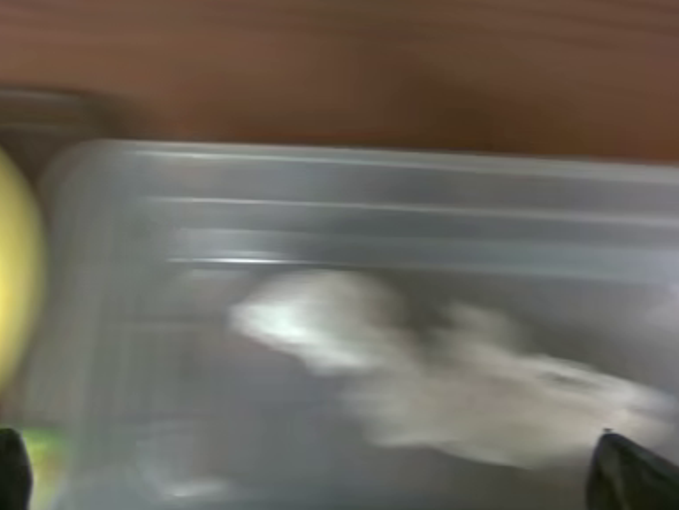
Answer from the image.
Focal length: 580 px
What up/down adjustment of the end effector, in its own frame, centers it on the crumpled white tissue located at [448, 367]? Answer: 8.5 cm down
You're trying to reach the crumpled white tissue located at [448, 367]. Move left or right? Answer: right
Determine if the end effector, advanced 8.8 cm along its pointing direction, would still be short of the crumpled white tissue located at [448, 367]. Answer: yes
